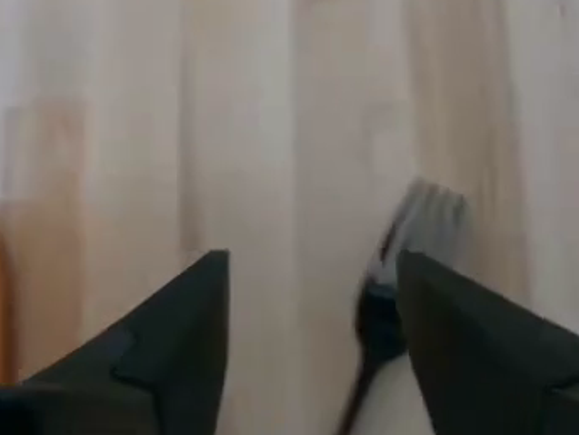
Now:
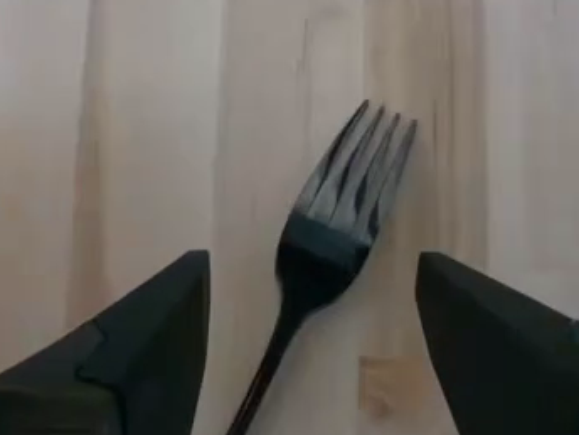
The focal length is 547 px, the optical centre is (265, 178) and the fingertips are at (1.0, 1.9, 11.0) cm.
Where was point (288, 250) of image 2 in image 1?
[365, 313]
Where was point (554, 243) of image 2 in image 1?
out of view
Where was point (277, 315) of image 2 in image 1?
[357, 367]
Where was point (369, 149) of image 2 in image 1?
[425, 220]
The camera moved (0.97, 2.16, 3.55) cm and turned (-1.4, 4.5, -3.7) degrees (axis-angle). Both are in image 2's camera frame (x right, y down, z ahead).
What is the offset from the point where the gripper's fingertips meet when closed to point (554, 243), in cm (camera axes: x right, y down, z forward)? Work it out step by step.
Match in image 1: out of view, so can't triangulate
Depth by eye: about 14.9 cm
Right of the camera = (x - centre x) * depth / focal length = (554 - 265) * 14.9 / 547 = 7.9 cm
Down from the camera = (y - centre y) * depth / focal length = (243 - 178) * 14.9 / 547 = 1.8 cm
Offset = (right, down, depth) - fingertips = (7.9, 1.8, 14.9) - (1.0, 1.9, 11.0) = (6.9, -0.1, 3.9) cm
Would closing now pinch that exact spot? no
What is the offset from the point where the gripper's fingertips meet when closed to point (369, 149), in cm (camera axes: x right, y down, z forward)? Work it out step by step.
Match in image 1: (425, 220)
Lens distortion: small
Without the rotation = (425, 220) rotated by (1.4, -4.5, 3.7) degrees = (377, 215)
Disparity in y = 215 - 149 = 66 px
Pixels from centre = 215 - 178 = 37 px
Depth = (focal length * move down - pixels from centre * move ahead) / disparity = (547 * 2.16 - 37 * 3.55) / 66 = (1181.52 - 131.35) / 66 = 1050.17 / 66 = 15.9 cm
Right of the camera = (x - centre x) * depth / focal length = (369 - 265) * 15.9 / 547 = 3.0 cm
Down from the camera = (y - centre y) * depth / focal length = (149 - 178) * 15.9 / 547 = -0.8 cm
Offset = (right, down, depth) - fingertips = (3.0, -0.8, 15.9) - (1.0, 1.9, 11.0) = (2.0, -2.7, 4.9) cm
Would closing now pinch that exact spot? no
